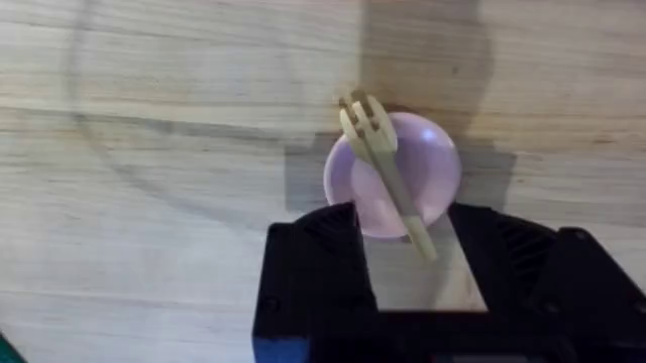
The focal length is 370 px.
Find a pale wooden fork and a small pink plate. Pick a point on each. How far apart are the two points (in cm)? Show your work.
Pale wooden fork: at (382, 156), depth ≈ 20.2 cm
Small pink plate: at (439, 166), depth ≈ 21.3 cm
Gap in the image plane ≈ 3.6 cm
Depth gap = 21.3 - 20.2 = 1.1 cm
Straight-line distance = √(gap in the image plane² + depth gap²) = √(3.6² + 1.1²) = 3.8 cm
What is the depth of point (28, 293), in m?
0.267
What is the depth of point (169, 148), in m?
0.219
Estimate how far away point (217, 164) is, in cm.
22.3
